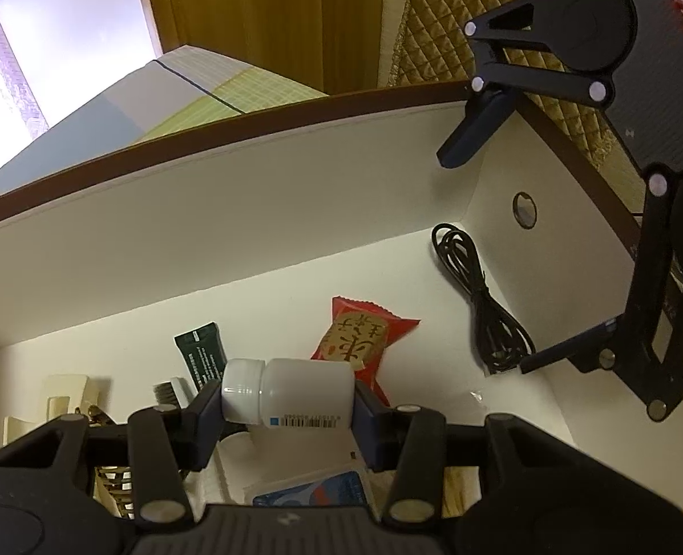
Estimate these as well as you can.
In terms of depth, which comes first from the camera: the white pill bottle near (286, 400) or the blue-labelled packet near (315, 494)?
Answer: The white pill bottle
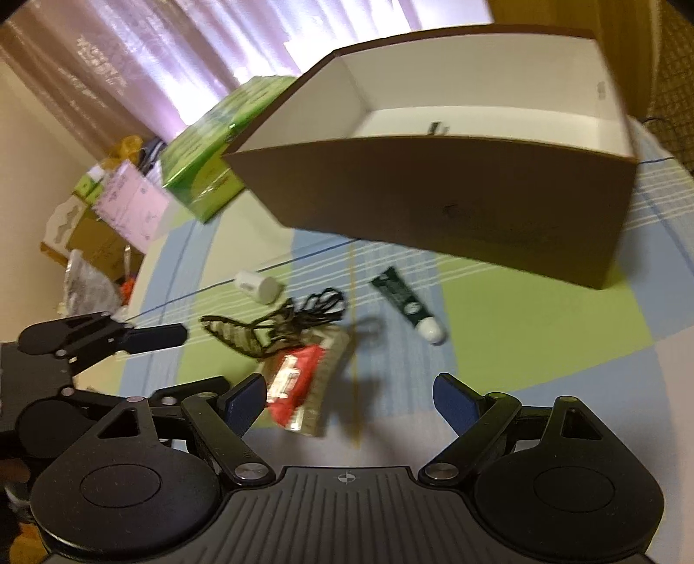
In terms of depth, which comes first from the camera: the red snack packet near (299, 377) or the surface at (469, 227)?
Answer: The red snack packet near (299, 377)
